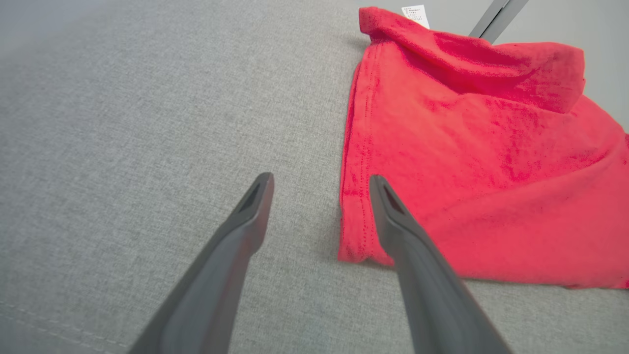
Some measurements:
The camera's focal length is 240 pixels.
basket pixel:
basket not visible
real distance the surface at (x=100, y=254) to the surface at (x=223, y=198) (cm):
7
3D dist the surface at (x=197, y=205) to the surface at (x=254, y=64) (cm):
14
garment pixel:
(x=467, y=162)
